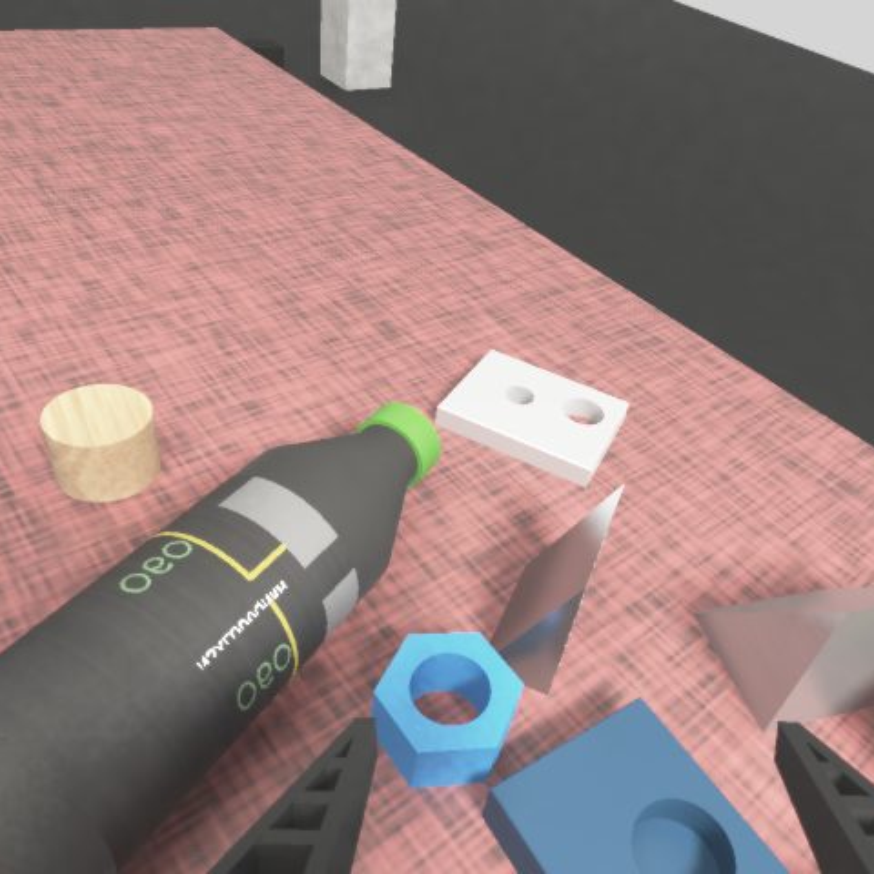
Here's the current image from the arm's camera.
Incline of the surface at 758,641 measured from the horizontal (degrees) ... 90
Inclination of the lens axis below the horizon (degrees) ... 40
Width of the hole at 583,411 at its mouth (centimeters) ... 2
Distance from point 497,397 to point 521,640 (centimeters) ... 14
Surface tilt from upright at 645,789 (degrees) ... 90
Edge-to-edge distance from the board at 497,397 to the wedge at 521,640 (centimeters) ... 5
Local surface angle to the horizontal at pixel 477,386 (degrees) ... 0
